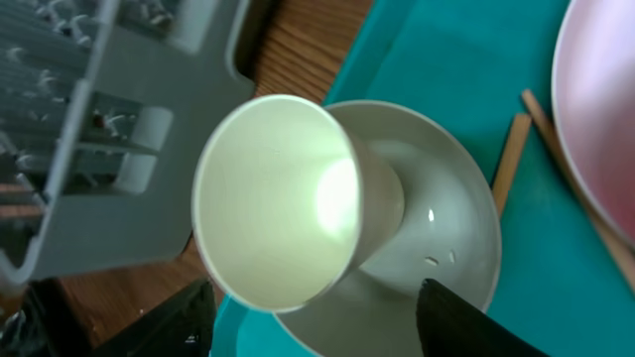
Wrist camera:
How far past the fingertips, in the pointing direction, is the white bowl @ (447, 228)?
7.0cm
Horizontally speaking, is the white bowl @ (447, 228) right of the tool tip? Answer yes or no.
Yes
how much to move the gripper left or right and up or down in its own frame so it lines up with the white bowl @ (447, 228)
Right 6.9cm; down 2.3cm
